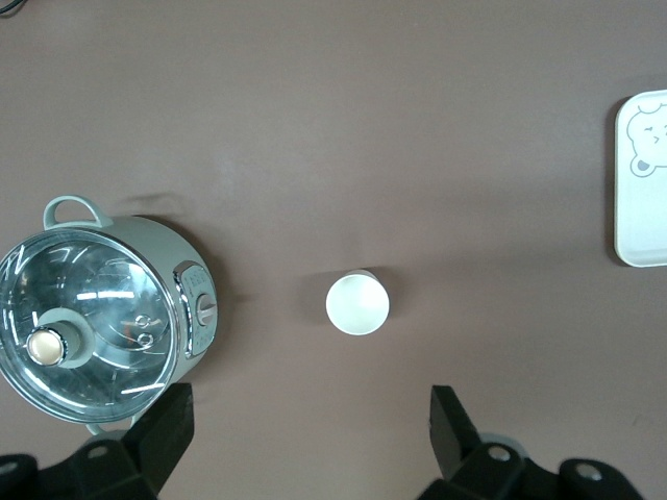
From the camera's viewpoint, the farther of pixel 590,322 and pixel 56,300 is pixel 590,322.
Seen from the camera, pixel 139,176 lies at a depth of 57.7 cm.
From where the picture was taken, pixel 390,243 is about 56.3 cm away.
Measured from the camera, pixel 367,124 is 53.9 cm away.
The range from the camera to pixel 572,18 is 49.8 cm.
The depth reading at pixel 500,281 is 55.9 cm.
